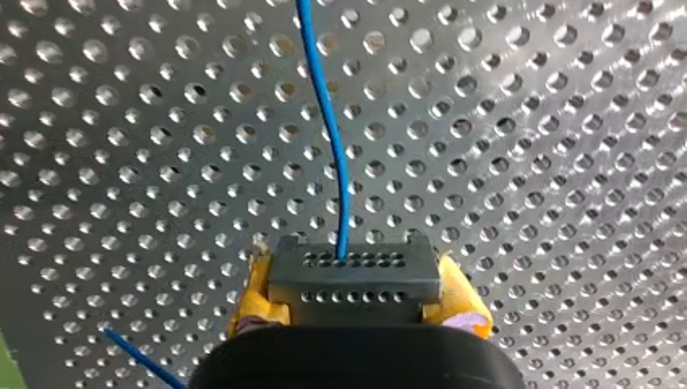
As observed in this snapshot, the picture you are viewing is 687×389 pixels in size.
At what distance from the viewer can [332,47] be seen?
0.692ft

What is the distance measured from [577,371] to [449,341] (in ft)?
0.918

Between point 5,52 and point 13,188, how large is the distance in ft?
0.228

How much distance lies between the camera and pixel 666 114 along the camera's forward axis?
0.224m

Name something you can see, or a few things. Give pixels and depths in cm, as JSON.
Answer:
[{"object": "grey connector", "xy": [354, 271], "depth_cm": 12.1}]

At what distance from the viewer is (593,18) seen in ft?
0.667

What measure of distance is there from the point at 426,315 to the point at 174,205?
17.4 centimetres

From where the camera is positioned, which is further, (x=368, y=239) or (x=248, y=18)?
(x=368, y=239)

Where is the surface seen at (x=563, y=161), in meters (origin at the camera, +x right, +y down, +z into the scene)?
(0.105, -0.023, 0.236)

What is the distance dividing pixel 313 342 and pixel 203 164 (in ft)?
0.571

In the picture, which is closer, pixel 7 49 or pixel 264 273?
pixel 264 273

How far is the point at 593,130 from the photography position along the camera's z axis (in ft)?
0.753

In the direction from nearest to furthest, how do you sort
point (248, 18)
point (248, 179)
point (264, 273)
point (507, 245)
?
point (264, 273), point (248, 18), point (248, 179), point (507, 245)

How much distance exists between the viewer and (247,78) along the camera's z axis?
216 mm

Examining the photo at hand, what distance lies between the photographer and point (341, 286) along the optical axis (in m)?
0.118

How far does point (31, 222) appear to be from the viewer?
25.4 centimetres

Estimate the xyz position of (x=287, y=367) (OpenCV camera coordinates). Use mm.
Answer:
(-9, 25, 77)

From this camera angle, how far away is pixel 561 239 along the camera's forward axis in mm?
260
